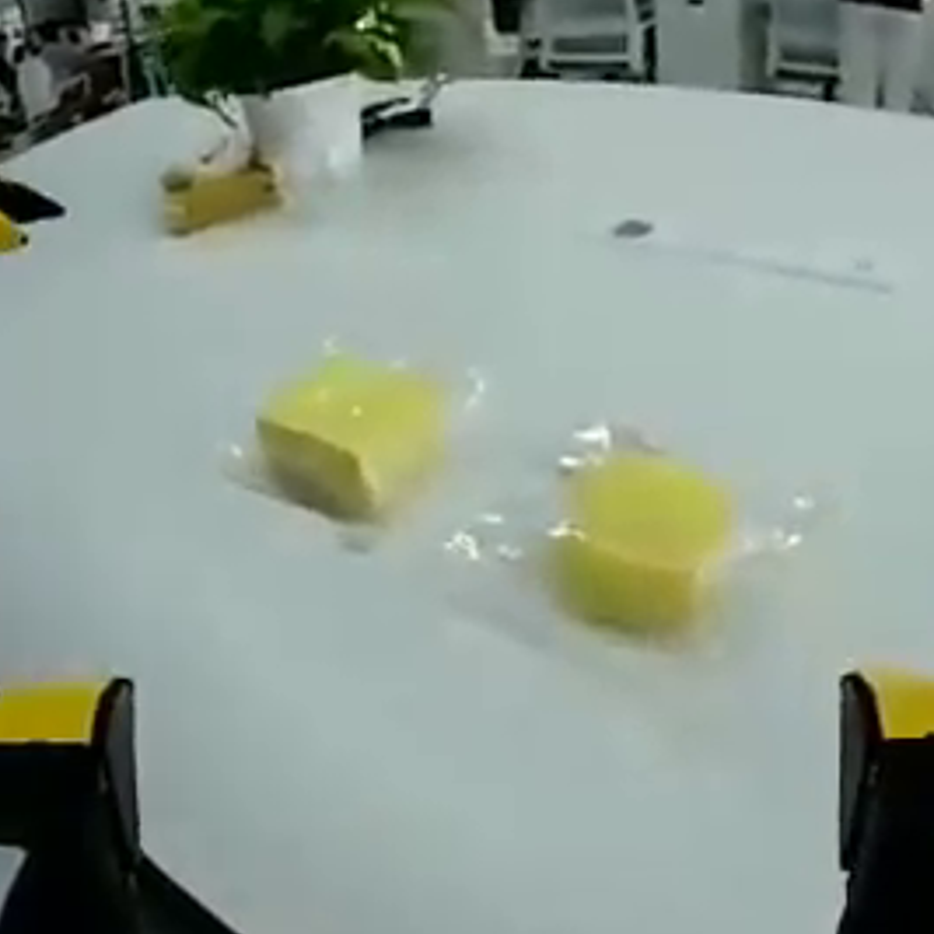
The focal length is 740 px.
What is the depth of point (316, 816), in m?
0.24
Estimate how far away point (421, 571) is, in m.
0.35
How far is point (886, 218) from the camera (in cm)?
62.9
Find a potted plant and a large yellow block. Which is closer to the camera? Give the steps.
Potted plant: pixel (306, 8), depth ≈ 76.8 cm
Large yellow block: pixel (358, 428), depth ≈ 38.5 cm
Compare the depths: 38.5 < 76.8
Closer to the camera: large yellow block
